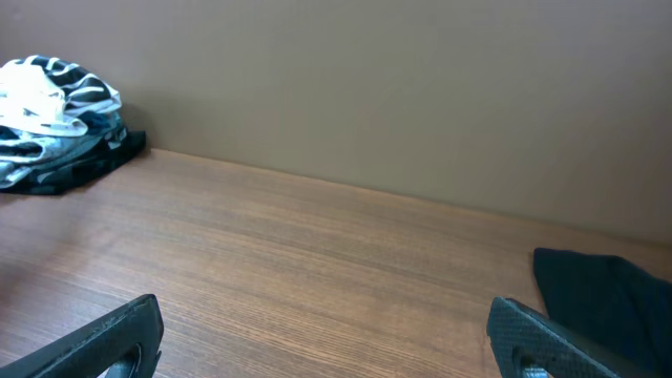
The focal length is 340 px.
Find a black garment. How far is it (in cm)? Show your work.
Location: (103, 159)
Opposite edges: (25, 193), (145, 137)
Span in the image = sqrt((145 - 25)^2 + (193 - 137)^2) = 132 px
Real span: about 24.7 cm
Depth = focal length * real span / span in the image = 340 * 24.7 / 132 = 63.6 cm
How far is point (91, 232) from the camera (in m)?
0.438
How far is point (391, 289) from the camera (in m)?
0.391
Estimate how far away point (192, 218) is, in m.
0.489
